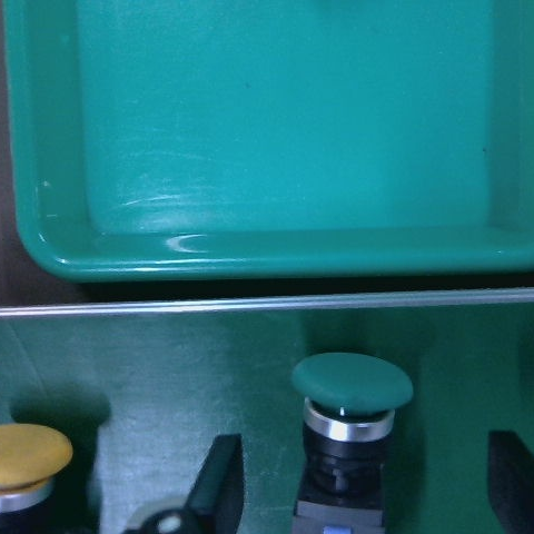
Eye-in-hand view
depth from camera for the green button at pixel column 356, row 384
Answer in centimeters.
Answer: 17.8 centimeters
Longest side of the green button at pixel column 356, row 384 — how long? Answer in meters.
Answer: 0.042 meters
